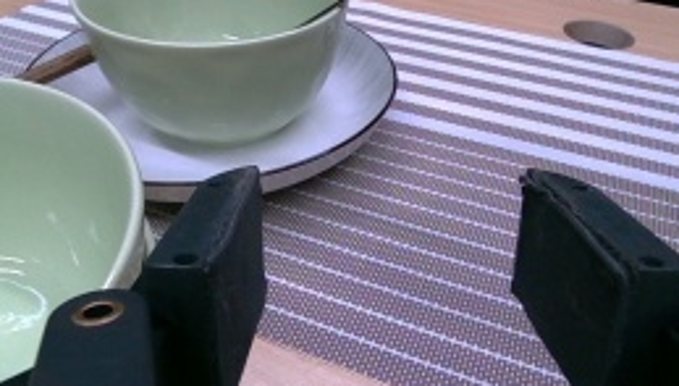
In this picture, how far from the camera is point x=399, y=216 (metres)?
Around 0.248 metres

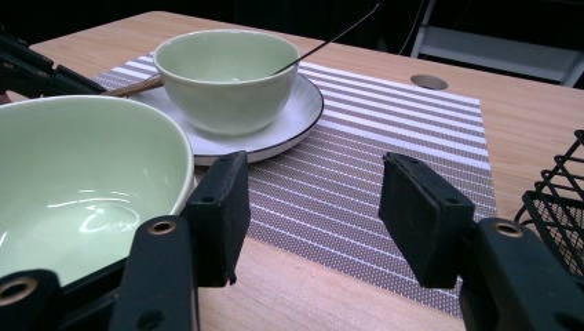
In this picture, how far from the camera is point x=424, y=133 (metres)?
Around 0.307 metres

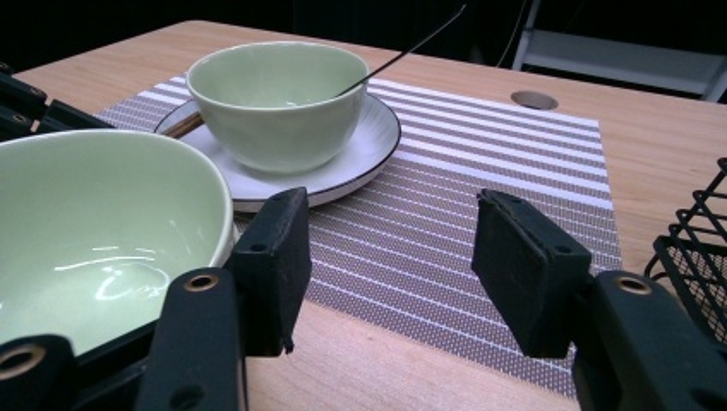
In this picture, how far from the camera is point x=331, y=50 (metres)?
Around 0.288 metres

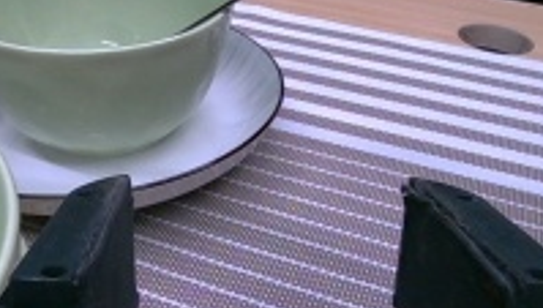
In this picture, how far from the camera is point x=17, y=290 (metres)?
Around 0.067 metres

